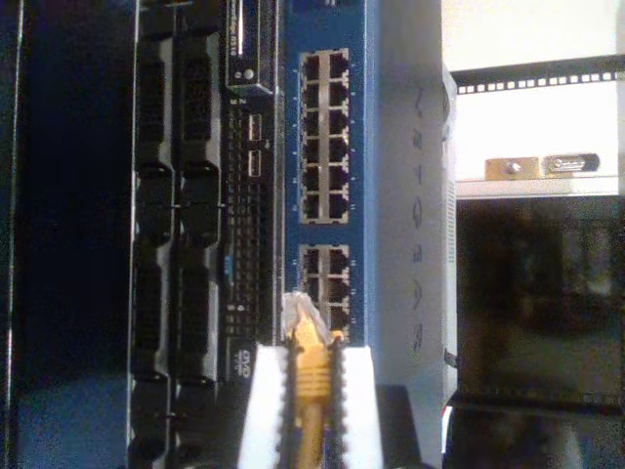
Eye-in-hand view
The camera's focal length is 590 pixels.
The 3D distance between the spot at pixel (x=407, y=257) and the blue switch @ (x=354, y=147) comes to 104 millimetres.
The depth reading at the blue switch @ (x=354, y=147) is 292 millimetres.
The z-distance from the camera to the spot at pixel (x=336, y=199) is 294 millimetres.
